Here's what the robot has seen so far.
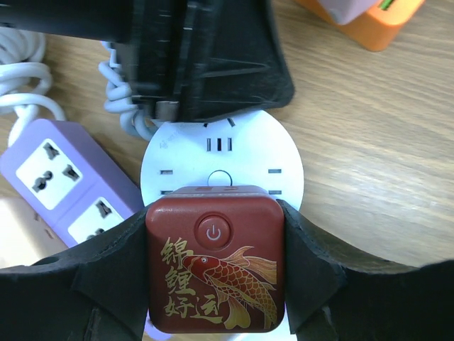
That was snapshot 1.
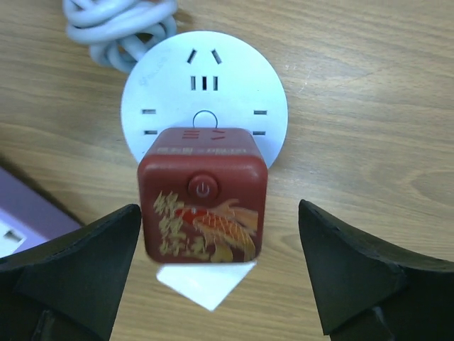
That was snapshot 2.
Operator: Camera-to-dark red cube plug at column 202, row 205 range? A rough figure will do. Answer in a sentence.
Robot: The camera's distance to the dark red cube plug at column 202, row 205 comes out to 0.12m.
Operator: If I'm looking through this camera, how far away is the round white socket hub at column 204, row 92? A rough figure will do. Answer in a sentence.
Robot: From the lens, the round white socket hub at column 204, row 92 is about 0.16m away.
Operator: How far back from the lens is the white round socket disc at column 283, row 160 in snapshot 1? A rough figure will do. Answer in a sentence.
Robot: The white round socket disc at column 283, row 160 in snapshot 1 appears at a camera distance of 0.16m.
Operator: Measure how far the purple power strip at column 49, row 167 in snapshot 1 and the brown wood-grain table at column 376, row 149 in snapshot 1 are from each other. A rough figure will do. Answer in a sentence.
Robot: Measured in 3D, the distance from the purple power strip at column 49, row 167 in snapshot 1 to the brown wood-grain table at column 376, row 149 in snapshot 1 is 0.20m.
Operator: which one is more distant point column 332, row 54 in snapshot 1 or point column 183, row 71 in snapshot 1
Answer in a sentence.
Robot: When point column 332, row 54 in snapshot 1 and point column 183, row 71 in snapshot 1 are compared by camera distance, the farther is point column 332, row 54 in snapshot 1.
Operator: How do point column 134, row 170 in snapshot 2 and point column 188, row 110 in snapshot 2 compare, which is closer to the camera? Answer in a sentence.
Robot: Checking point column 134, row 170 in snapshot 2 against point column 188, row 110 in snapshot 2, the one with less depth is point column 188, row 110 in snapshot 2.
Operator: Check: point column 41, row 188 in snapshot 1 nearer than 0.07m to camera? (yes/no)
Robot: no
